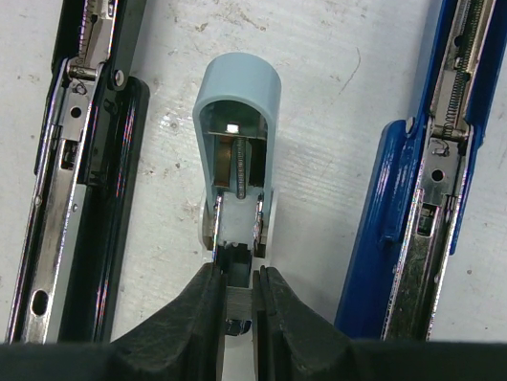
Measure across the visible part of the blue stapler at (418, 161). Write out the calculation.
Actual span ≈ 3.5 cm
Edge pixels: (378, 151), (472, 175)
Apparent span = √((472 − 378)² + (175 − 151)²) = 97 px
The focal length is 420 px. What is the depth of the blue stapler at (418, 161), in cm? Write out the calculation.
Depth = focal length × actual span ÷ apparent span = 420 × 3.5 ÷ 97 = 15.2 cm
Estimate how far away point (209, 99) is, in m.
0.100
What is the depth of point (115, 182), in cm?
16.7
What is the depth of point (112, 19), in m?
0.153
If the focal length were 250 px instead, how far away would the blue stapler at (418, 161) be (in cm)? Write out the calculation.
Depth = focal length × actual span ÷ apparent span = 250 × 3.5 ÷ 97 = 9.0 cm
